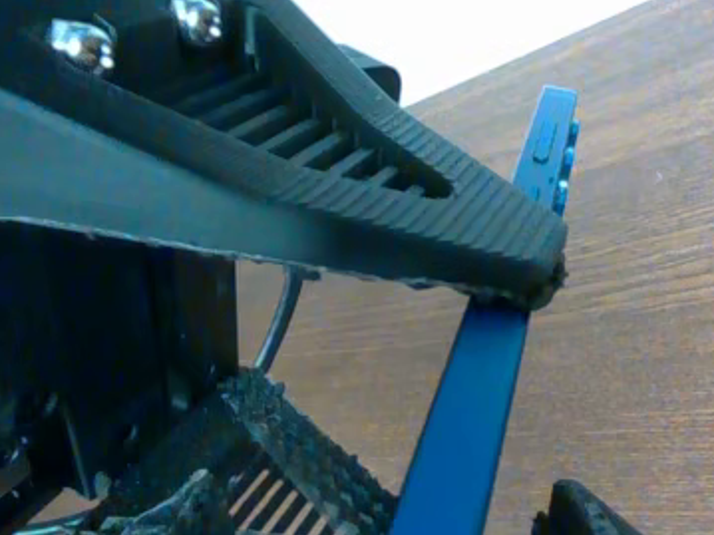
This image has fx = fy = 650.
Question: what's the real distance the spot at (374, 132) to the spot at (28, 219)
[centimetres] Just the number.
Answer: 4.6

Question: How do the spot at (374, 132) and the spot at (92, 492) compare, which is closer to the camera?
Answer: spot at (374, 132)

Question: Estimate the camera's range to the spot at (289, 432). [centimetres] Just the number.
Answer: 15.4

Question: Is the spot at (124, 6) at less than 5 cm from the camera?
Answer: No

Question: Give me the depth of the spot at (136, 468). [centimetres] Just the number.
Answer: 14.8

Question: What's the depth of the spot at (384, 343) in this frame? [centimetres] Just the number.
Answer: 42.1

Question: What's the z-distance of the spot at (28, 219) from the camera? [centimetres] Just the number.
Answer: 7.6

